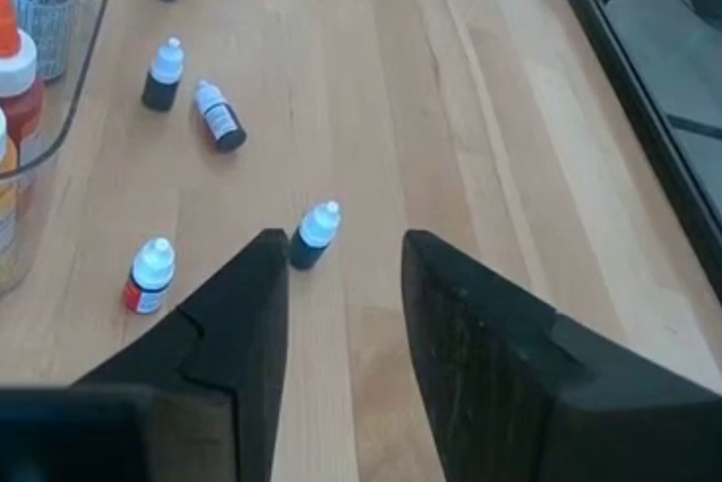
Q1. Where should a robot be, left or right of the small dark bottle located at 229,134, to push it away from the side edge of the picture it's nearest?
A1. Left.

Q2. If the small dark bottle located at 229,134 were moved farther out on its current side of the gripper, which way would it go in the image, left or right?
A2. Left.

